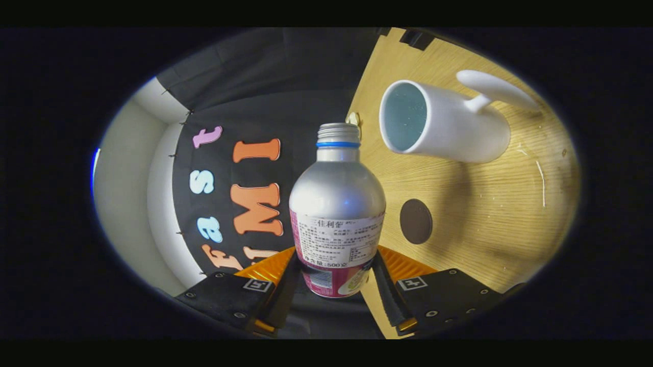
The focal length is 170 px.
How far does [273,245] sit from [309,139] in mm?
772

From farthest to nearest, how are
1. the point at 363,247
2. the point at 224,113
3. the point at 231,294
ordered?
the point at 224,113
the point at 363,247
the point at 231,294

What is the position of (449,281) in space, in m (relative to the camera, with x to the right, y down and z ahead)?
(0.066, 0.057, 0.060)

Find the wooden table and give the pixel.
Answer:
(490, 214)

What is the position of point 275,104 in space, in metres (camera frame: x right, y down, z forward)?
(-0.348, -0.621, 0.879)

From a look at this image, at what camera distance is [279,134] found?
0.91m

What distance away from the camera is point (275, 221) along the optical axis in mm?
935

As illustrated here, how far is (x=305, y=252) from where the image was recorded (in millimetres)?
108

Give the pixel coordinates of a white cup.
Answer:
[449,125]

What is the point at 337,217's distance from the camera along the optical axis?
0.297 ft

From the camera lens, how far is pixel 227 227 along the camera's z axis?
905 millimetres

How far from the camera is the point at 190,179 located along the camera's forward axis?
868 mm

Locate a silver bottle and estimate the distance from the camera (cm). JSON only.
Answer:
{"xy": [336, 199], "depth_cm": 9.1}

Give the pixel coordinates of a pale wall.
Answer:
(127,204)

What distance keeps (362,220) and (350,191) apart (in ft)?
0.07

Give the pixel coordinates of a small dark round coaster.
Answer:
[416, 221]

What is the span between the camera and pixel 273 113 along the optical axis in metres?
0.89

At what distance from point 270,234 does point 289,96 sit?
1.00 metres

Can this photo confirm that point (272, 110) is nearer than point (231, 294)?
No

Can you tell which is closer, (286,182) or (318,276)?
(318,276)

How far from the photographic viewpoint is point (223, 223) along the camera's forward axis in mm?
902

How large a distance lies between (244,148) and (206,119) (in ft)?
1.52
